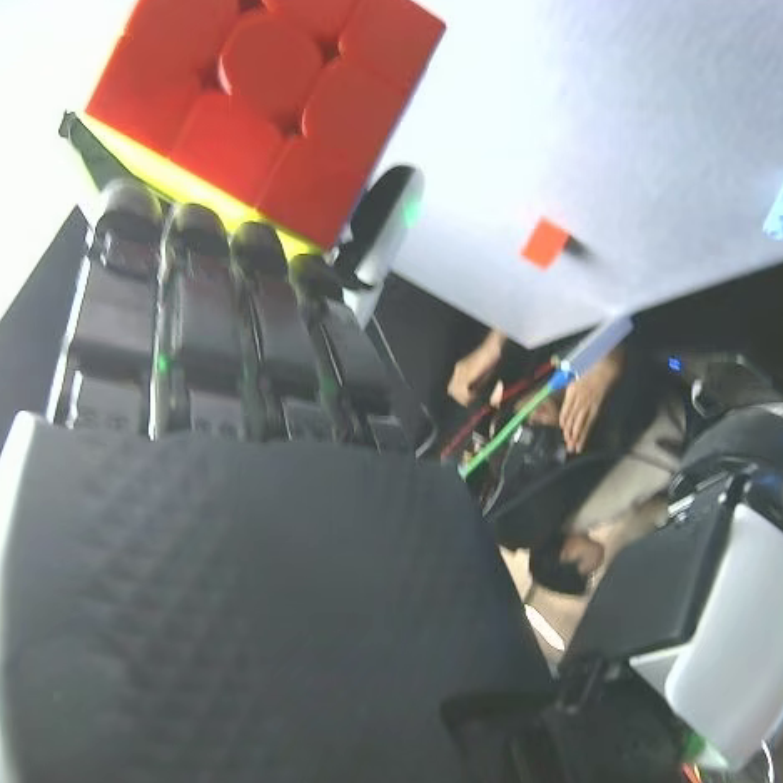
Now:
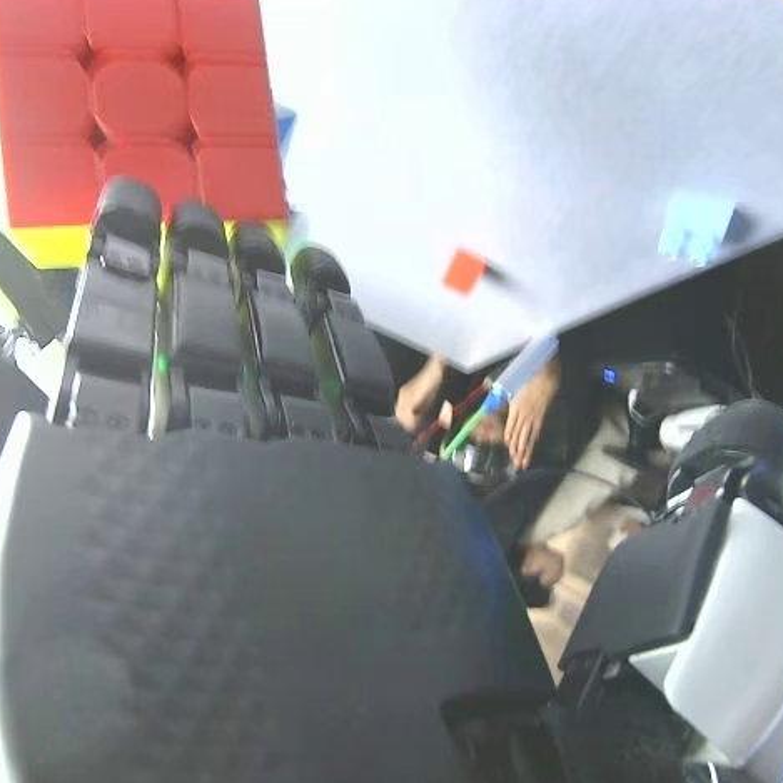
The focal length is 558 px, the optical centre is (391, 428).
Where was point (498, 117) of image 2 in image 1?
[609, 80]
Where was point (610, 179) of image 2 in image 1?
[719, 151]
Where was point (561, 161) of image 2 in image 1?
[670, 129]
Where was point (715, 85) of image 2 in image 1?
out of view
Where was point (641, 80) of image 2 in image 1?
[773, 46]
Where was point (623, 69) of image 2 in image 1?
[754, 33]
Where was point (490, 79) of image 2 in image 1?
[606, 38]
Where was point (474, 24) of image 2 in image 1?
out of view
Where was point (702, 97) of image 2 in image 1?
out of view
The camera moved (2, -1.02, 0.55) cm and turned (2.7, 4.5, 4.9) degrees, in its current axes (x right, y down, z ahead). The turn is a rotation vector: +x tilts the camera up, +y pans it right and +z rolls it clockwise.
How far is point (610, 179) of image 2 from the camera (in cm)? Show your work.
Same point in image 1: (719, 151)
Lens distortion: too large to triangulate
Estimated depth ~ 34.3 cm
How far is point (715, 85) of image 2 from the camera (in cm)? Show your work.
Same point in image 1: out of view, so can't triangulate
Estimated depth ~ 25.0 cm
